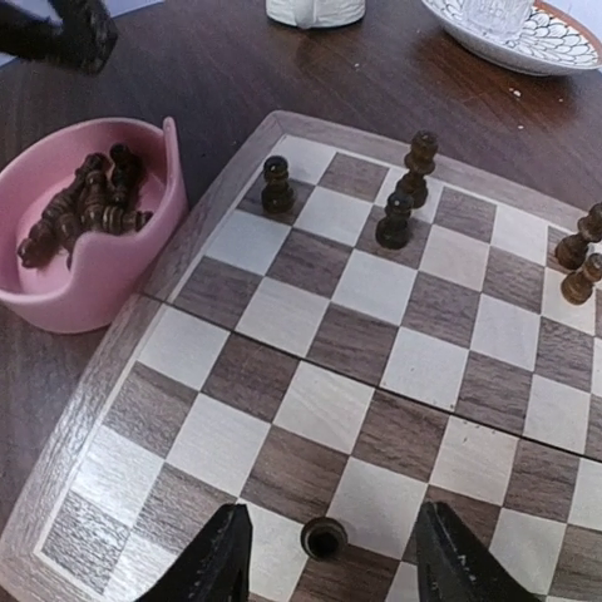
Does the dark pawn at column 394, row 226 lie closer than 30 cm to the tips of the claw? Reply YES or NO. YES
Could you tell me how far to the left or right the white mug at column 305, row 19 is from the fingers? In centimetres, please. Probably 2.2 cm to the left.
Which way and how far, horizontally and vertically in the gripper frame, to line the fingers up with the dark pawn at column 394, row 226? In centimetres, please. Go 2.7 cm to the right and 4.2 cm up.
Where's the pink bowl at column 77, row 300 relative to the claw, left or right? Left!
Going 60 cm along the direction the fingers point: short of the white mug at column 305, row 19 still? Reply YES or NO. NO
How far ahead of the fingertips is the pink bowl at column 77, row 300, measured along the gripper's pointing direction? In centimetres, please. Looks like 8.7 cm.
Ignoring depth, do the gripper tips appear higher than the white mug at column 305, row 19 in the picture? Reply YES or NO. NO.
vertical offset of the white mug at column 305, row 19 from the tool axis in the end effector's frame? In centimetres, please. Move 18.1 cm up.
